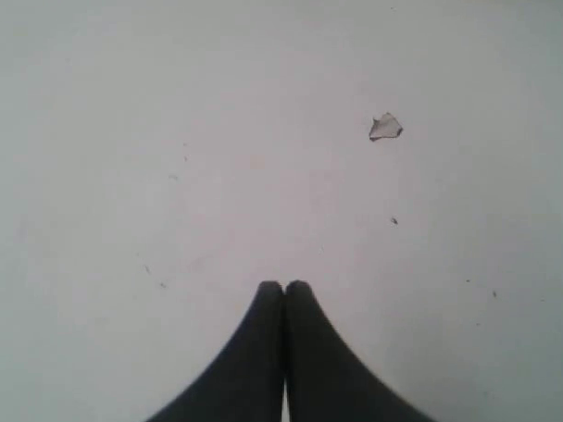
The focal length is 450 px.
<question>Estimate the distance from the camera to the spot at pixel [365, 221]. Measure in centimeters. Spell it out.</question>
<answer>twenty-four centimetres</answer>
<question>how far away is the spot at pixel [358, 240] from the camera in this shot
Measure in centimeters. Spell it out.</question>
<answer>twenty-four centimetres</answer>
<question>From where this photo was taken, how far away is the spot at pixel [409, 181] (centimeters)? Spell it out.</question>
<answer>twenty-five centimetres</answer>
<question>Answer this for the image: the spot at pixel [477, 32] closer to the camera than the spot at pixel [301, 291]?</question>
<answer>no</answer>
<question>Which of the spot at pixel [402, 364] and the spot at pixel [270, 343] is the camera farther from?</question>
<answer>the spot at pixel [402, 364]</answer>
